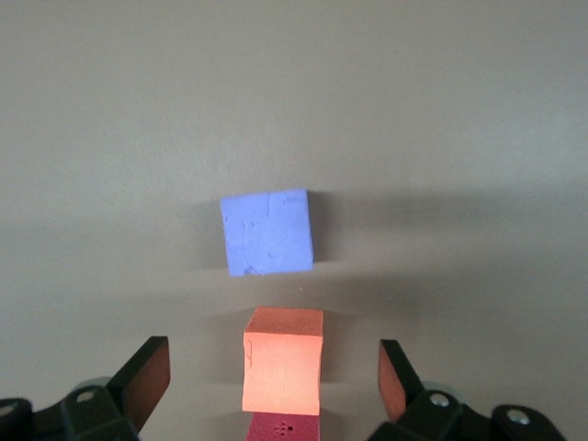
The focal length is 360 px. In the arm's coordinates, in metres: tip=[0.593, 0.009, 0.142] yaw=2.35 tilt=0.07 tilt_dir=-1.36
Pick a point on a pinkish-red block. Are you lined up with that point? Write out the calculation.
Pinkish-red block: pixel (268, 426)
Spot straight below the gripper: (295, 284)
Error right in the image ≈ -0.024 m
Error up in the image ≈ -0.121 m
Image right, in the arm's axes = (cos(yaw), sin(yaw)) = (cos(2.35), sin(2.35)) = (-0.703, 0.711)
Image up, in the arm's axes = (-sin(yaw), cos(yaw)) = (-0.711, -0.703)
Move = error right × image right + error up × image up = -0.024 × (-0.703, 0.711) + (-0.121) × (-0.711, -0.703) = (0.103, 0.068) m
Goal = tip + move = (0.593, 0.009) + (0.103, 0.068) = (0.696, 0.077) m
Length of the move = √(0.103² + 0.068²) = 0.123 m
Lined up (within 0.02 m)? 0.123 ≥ 0.02, so no
